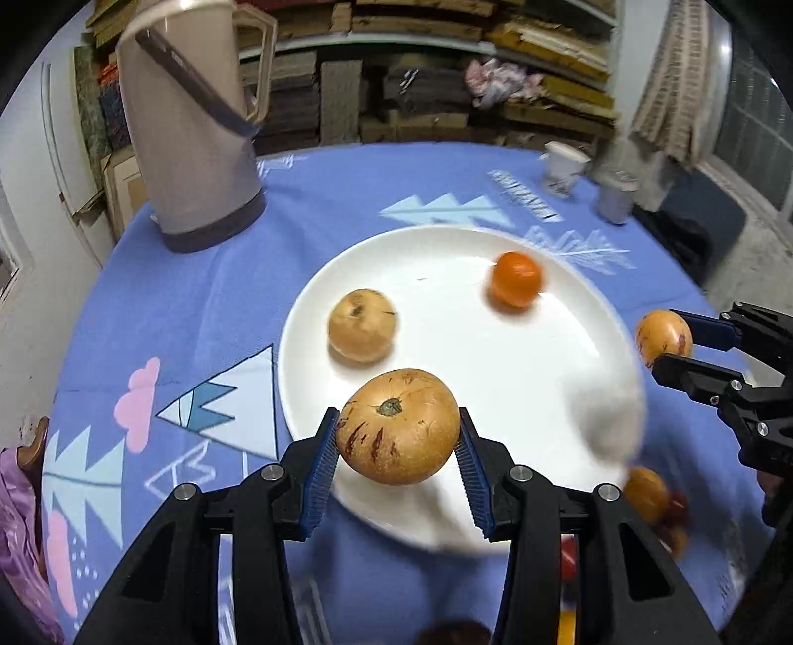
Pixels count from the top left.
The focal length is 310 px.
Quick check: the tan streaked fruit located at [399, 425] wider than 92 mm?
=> No
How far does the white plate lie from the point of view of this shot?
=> Approximately 207 mm
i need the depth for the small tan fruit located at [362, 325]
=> Approximately 182 mm
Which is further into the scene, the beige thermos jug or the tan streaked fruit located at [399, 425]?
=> The beige thermos jug
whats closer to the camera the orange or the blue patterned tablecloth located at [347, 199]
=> The orange
